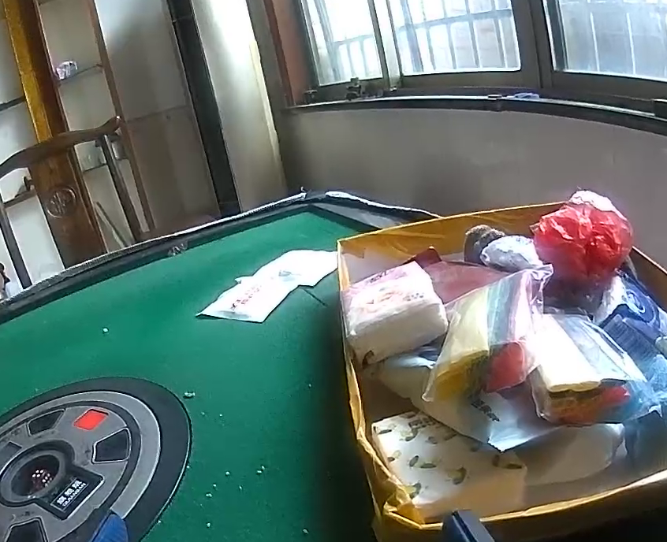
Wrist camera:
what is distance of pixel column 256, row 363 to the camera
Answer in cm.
Looks like 36.3 cm.
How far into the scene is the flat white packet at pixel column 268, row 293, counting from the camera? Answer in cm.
Approximately 47.4 cm.
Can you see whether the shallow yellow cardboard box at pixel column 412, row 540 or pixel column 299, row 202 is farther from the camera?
My answer is pixel column 299, row 202.
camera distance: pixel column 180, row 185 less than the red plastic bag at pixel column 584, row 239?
no
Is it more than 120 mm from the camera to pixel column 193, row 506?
yes
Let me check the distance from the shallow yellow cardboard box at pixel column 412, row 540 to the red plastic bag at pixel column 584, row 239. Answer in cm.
Somewhere around 20.2 cm.
